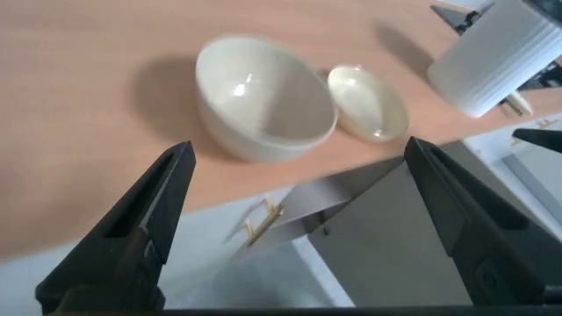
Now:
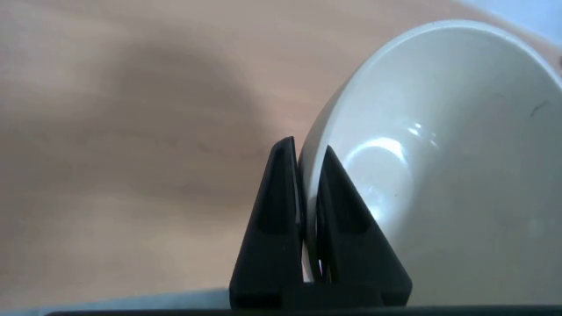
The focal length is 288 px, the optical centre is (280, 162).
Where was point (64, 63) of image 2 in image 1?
[39, 60]
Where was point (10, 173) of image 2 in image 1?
[29, 136]
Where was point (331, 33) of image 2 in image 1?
[244, 14]
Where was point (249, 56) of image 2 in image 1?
[184, 38]
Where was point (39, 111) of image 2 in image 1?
[33, 94]
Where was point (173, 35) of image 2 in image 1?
[118, 31]
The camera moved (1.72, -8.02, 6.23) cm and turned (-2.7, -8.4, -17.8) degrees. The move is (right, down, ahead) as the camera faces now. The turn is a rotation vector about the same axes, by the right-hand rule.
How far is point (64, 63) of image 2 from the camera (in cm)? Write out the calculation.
Match in image 1: (39, 60)
Lens distortion: small
With the camera's turn undone = (39, 60) rotated by (2.7, 8.4, 17.8) degrees = (138, -3)
Disparity in x = 138 - 64 = 74 px
Pixels from centre = 138 - 280 = -142 px
Depth = (focal length × move right - pixels from centre × move ahead) / disparity = (288 × 1.72 - (-142) × 6.23) / 74 = (495.36 - (-884.66)) / 74 = 1380.02 / 74 = 18.6 cm
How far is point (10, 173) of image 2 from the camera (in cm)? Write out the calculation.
Match in image 1: (29, 136)
Lens distortion: small
With the camera's turn undone = (29, 136) rotated by (2.7, 8.4, 17.8) degrees = (112, 63)
Disparity in y = 63 - 173 = -110 px
Pixels from centre = 63 - 162 = -99 px
Depth = (focal length × move down - pixels from centre × move ahead) / disparity = (288 × (-8.02) - (-99) × 6.23) / (-110) = (-2309.76 - (-616.77)) / (-110) = -1692.99 / (-110) = 15.4 cm
